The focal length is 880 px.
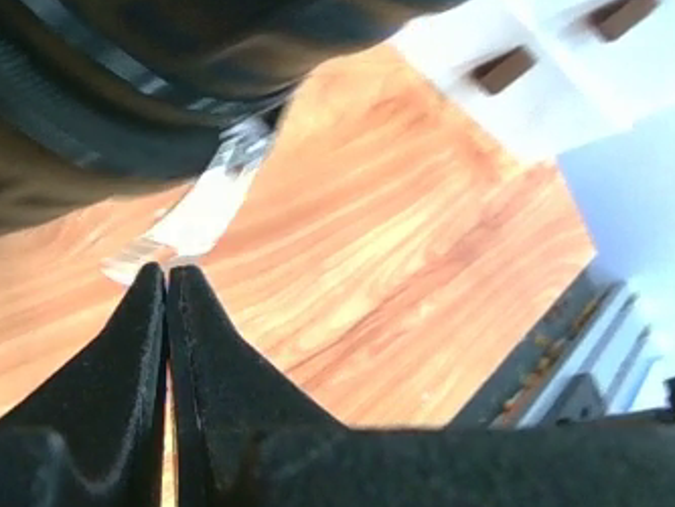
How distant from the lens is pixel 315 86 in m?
0.459

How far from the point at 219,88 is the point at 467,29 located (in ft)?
1.361

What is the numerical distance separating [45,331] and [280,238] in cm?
14.4

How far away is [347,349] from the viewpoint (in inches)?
15.99

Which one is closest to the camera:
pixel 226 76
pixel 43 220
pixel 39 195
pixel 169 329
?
pixel 169 329

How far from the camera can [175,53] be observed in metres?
0.149

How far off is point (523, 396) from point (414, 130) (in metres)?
0.173

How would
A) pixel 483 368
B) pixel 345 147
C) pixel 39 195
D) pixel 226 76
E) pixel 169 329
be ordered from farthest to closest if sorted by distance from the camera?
pixel 483 368 → pixel 345 147 → pixel 39 195 → pixel 226 76 → pixel 169 329

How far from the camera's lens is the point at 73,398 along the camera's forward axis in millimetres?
85

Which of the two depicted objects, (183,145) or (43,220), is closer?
(183,145)

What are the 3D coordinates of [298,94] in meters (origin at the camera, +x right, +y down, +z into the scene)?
(-0.020, -0.081, 0.442)

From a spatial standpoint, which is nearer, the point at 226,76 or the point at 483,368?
the point at 226,76

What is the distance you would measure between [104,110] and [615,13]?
44.7cm

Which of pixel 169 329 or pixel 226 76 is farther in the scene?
pixel 226 76

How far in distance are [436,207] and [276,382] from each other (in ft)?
1.478

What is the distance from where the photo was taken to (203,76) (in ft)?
0.508

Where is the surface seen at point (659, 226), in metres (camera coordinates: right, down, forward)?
(0.273, -0.026, 0.819)

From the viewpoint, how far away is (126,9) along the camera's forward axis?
0.461 feet

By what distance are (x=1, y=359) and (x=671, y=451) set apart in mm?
237

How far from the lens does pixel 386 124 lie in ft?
1.690

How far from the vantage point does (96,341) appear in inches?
4.09

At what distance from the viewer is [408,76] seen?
0.568 m

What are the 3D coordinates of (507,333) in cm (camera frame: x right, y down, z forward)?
(10.0, 4.7, 56.7)
